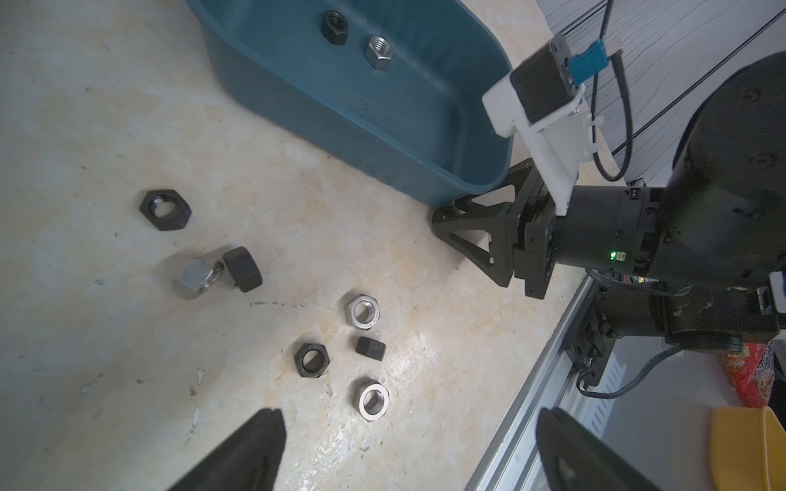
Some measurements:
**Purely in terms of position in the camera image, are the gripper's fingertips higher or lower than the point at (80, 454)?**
higher

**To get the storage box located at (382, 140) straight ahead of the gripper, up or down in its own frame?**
up

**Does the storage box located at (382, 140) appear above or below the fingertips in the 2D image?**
above

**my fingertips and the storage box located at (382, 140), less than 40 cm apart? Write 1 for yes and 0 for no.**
1

